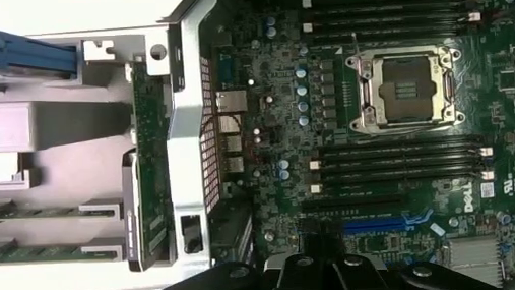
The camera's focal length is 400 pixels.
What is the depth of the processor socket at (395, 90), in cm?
35.7
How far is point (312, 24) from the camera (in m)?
0.346
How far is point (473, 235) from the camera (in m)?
0.358
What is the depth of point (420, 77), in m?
0.352
